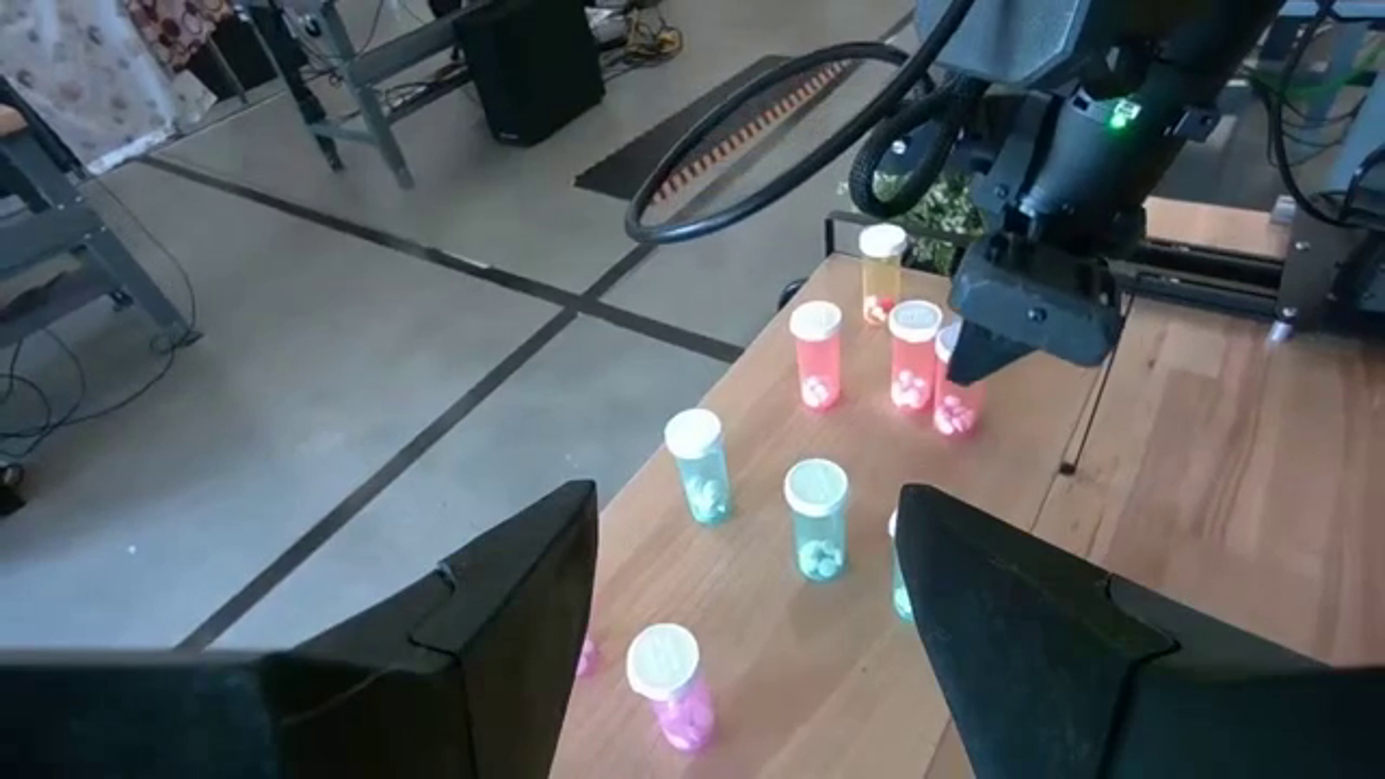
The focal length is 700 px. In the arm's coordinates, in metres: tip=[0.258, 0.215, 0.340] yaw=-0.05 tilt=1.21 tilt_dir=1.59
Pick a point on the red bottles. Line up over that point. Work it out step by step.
Red bottles: pixel (916, 353)
Where the gripper would land: below the picture
Gap right in the picture ≈ 0.080 m
Gap up in the picture ≈ 0.234 m
Picture right, in the arm's axes = (cos(yaw), sin(yaw)) = (cos(-0.05), sin(-0.05)) = (0.999, -0.050)
Picture up, in the arm's axes = (-sin(yaw), cos(yaw)) = (0.050, 0.999)
Move = gap right · picture right + gap up · picture up = 0.080 · (0.999, -0.050) + 0.234 · (0.050, 0.999) = (0.092, 0.230) m
New position = tip + move = (0.258, 0.215) + (0.092, 0.230) = (0.350, 0.445) m
Length of the move = √(0.092² + 0.230²) = 0.248 m
Lined up before the move (within 0.02 m)? 0.248 ≥ 0.02, so no
